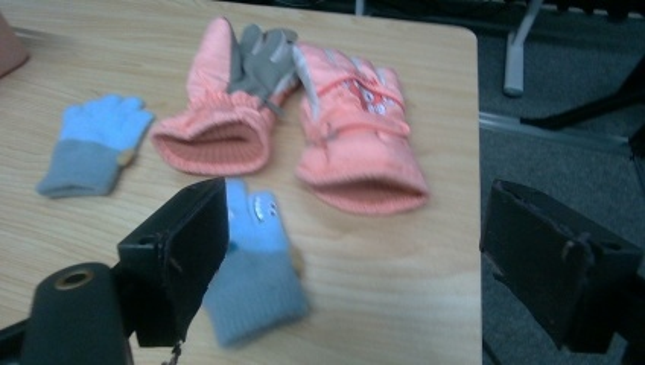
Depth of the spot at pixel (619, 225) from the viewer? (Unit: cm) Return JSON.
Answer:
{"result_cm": 93.0}
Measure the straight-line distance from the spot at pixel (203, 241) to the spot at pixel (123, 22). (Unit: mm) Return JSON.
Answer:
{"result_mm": 530}
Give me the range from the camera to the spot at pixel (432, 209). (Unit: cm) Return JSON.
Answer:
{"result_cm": 25.7}
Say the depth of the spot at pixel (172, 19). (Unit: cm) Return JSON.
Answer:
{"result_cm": 47.5}
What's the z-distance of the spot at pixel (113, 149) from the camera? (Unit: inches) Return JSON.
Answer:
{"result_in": 11.4}
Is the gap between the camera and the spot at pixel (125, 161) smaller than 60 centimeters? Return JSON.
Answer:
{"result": true}
